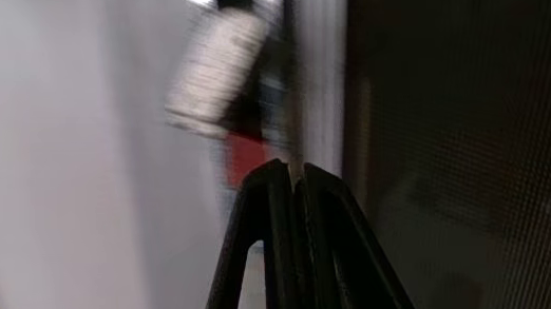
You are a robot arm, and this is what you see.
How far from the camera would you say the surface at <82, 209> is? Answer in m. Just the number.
0.665
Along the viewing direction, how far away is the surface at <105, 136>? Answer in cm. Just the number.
58.1
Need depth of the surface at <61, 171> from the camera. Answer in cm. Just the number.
65.5
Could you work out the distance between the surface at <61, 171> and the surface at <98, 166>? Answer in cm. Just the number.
6.9
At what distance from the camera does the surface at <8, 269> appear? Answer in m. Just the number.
0.857
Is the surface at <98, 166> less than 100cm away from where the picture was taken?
Yep
